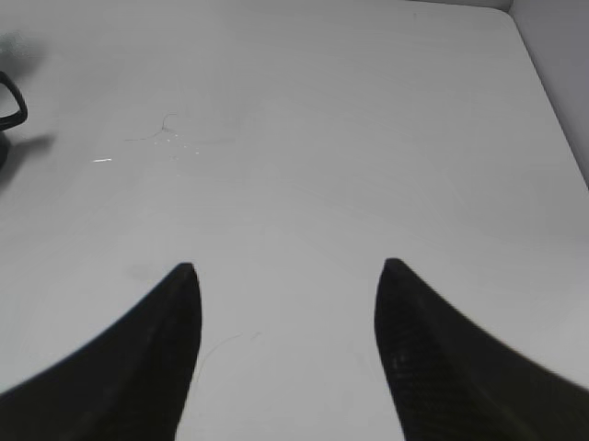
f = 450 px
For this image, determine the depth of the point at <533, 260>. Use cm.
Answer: Somewhere near 37.6 centimetres.
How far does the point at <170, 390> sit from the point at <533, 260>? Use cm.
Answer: 35.8 centimetres or so.
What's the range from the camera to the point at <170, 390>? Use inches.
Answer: I'd say 3.7 inches.
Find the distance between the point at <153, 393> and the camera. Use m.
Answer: Maybe 0.082 metres.
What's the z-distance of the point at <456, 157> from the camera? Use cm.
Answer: It's roughly 44.3 centimetres from the lens.
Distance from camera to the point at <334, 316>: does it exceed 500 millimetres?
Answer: No
